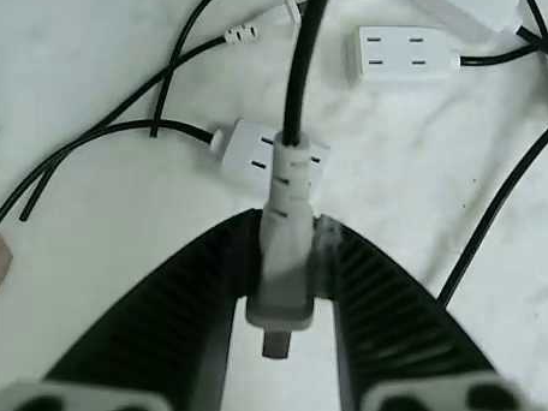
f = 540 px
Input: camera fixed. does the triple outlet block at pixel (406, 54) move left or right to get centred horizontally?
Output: Left.
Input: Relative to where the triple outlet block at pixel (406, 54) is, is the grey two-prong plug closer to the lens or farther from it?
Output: Closer.
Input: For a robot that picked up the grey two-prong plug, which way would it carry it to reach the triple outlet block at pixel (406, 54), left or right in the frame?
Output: Right.
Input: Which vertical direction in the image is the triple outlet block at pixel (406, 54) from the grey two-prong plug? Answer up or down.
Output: Up.
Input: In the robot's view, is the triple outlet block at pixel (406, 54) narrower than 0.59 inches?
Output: Nope.
